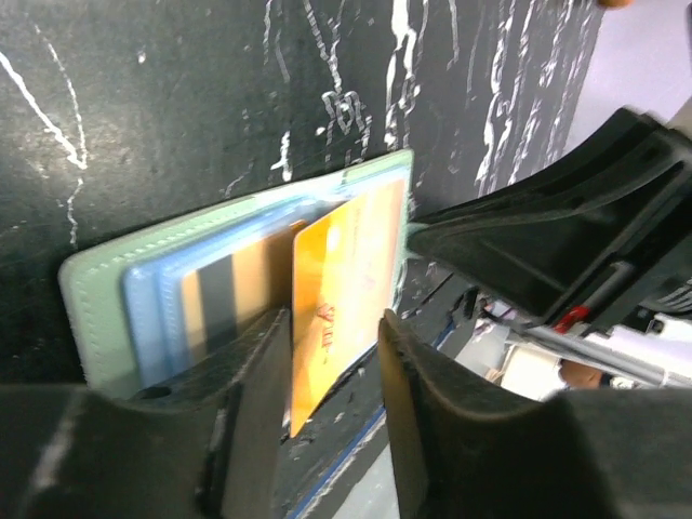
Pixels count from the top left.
What's the camera's distance to the open card holder at pixel (98, 293)? No need to be exact. Write numbers in words. ten centimetres
How much farther from the viewer is the spot at pixel (455, 261) than the spot at pixel (187, 276)? No need to be exact. Write numbers in words. eleven centimetres
At what distance from the camera does the orange card at pixel (341, 293) appear? No need to be exact. Write numbers in words. eighteen centimetres
What's the spatial distance between the orange card at pixel (341, 293) and the open card holder at pixel (98, 293)? No need to be exact. Write numbers in words. ten centimetres
Please estimate how far the spot at pixel (455, 261) lies from the spot at pixel (225, 427). No need to be exact. Write numbers in words. eighteen centimetres
Given 5 centimetres, is the spot at pixel (225, 427) nearer the camera than that? Write 1 for yes and 0 for no. 0
What's the depth of the spot at pixel (160, 95) in this frame? No need to be exact. Write numbers in words. ten centimetres
Check: the spot at pixel (371, 222) nearer than 10 centimetres to camera? Write 1 for yes and 0 for no. 0
